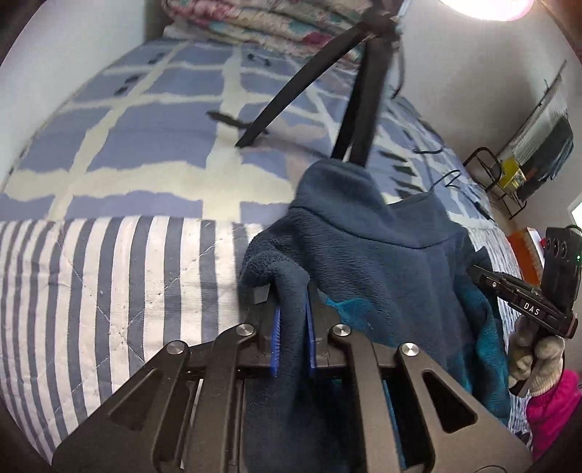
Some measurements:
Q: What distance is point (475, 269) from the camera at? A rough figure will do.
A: 18 cm.
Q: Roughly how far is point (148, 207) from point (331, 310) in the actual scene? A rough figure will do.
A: 14 cm.
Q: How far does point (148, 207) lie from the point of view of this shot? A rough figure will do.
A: 14 cm.
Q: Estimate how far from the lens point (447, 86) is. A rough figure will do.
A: 103 cm.
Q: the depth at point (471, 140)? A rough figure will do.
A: 140 cm.
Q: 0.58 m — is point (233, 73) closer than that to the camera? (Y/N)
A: Y.
